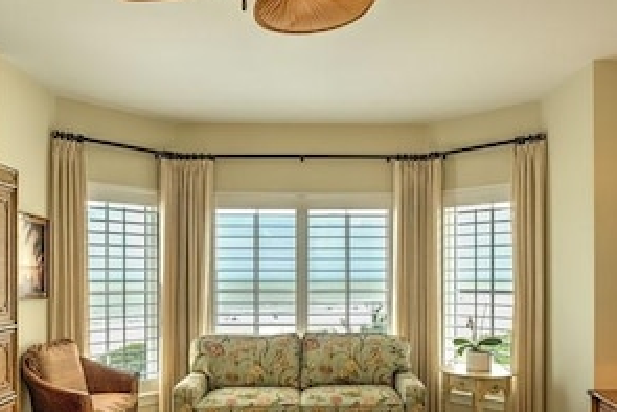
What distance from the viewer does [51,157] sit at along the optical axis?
4617mm

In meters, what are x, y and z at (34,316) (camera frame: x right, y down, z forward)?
(-2.03, 0.85, 4.20)

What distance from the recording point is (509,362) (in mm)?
4572

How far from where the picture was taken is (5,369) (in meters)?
3.25

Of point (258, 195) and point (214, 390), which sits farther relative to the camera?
point (258, 195)

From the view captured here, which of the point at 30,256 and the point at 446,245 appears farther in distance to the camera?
the point at 446,245

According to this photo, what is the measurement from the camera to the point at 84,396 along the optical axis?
358cm

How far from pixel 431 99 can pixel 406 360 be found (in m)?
2.20

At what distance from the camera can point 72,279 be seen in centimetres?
452

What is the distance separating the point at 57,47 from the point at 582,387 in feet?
14.0

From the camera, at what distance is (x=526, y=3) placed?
3093 millimetres

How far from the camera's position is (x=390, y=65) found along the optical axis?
158 inches

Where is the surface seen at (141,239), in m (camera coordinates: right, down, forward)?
(-1.52, 0.33, 5.20)

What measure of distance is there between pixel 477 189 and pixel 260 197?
2011 millimetres

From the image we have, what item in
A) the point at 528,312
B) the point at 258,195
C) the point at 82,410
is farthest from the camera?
the point at 258,195

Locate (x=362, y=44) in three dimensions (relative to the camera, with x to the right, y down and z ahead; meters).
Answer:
(0.35, -0.99, 3.66)

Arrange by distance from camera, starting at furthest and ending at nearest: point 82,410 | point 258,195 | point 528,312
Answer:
point 258,195, point 528,312, point 82,410

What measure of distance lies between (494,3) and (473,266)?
2549mm

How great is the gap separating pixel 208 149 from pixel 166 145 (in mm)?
385

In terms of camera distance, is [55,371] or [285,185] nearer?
[55,371]

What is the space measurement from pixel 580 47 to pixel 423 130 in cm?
192

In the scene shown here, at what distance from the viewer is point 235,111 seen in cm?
513

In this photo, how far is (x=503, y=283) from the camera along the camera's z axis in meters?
4.77
